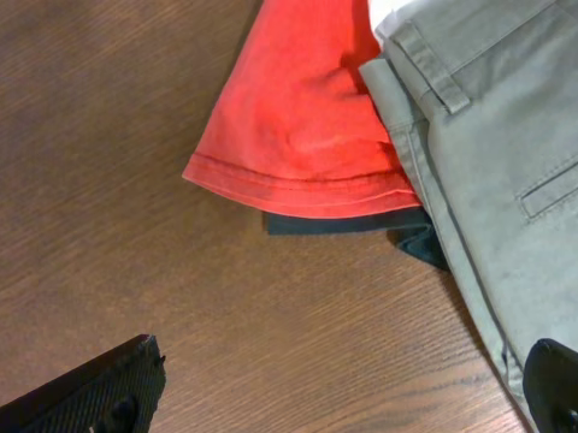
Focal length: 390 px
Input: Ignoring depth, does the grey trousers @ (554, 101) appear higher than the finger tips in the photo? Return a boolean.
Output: True
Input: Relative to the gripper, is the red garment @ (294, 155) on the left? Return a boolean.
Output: True
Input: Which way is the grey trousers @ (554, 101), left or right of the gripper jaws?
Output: Right
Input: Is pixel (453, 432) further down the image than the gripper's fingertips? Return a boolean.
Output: True
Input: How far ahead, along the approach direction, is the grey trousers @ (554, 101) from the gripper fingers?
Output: About 12.0 centimeters
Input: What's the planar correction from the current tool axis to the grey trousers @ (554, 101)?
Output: Right 10.0 centimeters; up 4.3 centimeters
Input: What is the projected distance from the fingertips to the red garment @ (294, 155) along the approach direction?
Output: About 14.0 centimeters
